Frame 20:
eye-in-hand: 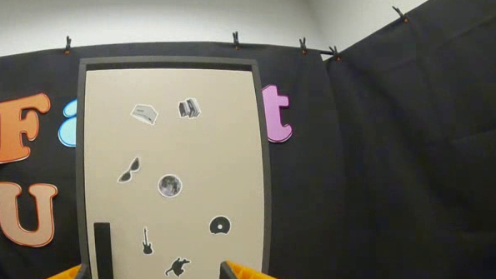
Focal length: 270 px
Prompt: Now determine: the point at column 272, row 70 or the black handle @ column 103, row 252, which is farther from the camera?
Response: The point at column 272, row 70 lies farther out.

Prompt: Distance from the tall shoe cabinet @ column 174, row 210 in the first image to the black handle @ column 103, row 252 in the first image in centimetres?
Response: Around 16.6cm, point to point.

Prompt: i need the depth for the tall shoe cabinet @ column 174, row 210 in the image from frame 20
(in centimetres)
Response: Roughly 48.8cm from the viewpoint.

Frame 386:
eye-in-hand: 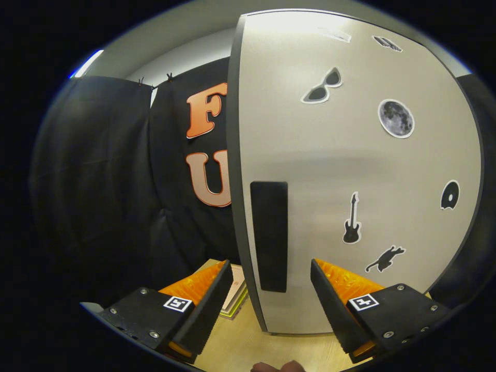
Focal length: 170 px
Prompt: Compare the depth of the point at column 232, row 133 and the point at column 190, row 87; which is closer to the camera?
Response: That's the point at column 232, row 133.

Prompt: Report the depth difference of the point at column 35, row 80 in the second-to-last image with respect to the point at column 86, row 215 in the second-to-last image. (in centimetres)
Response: That's about 47.0cm.

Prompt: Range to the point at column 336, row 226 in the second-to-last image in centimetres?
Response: Depth: 123.3cm.

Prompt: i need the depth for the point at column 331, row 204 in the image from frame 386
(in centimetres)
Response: 18.3cm.

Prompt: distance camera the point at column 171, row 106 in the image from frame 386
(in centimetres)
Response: I'd say 90.1cm.

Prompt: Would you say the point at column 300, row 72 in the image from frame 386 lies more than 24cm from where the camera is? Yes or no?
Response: no

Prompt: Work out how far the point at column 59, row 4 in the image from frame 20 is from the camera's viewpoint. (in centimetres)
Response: The depth is 134.3cm.

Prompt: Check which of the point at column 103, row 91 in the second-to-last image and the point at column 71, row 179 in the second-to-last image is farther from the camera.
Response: Farther: the point at column 71, row 179 in the second-to-last image

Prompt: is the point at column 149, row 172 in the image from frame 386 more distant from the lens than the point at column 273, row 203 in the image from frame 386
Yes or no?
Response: yes

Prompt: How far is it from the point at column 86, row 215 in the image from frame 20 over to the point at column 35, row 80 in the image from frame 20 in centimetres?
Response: ~90.0cm

